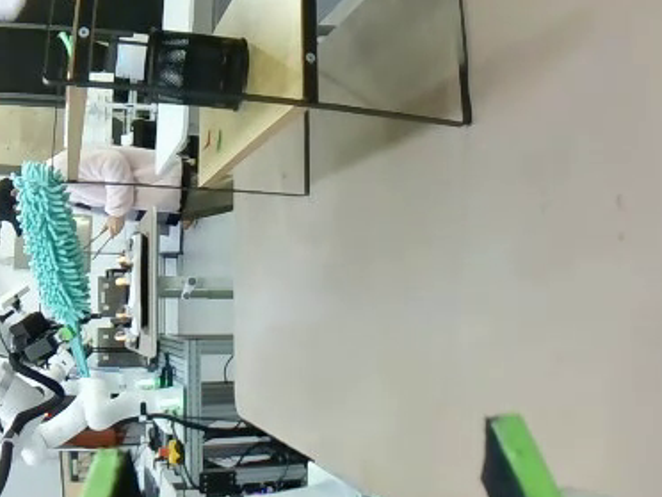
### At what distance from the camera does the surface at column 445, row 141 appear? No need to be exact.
It's 59 centimetres away.

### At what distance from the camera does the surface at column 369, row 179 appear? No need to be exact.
It's 74 centimetres away.

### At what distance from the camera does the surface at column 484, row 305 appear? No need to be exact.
It's 53 centimetres away.

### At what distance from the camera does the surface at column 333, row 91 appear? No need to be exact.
It's 84 centimetres away.

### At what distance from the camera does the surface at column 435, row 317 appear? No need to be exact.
It's 61 centimetres away.

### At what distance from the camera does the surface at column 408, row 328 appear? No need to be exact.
It's 65 centimetres away.

